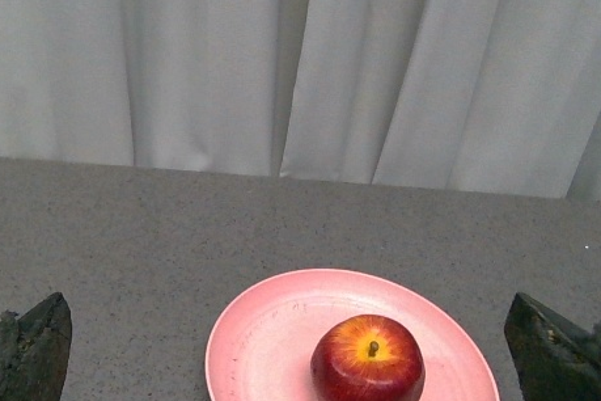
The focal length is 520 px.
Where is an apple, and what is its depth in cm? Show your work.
Position in the image: (368, 364)
Opposite edges: (317, 396), (418, 348)
Size in pixels = sqrt((418 - 317)**2 + (396 - 348)**2) = 112 px
Actual size ~ 7.8 cm
Distance from the camera = focal length * actual size / size in pixels = 520 * 7.8 / 112 = 36.2 cm
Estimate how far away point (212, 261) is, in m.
0.56
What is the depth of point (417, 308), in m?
0.48
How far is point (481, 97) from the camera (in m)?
0.65
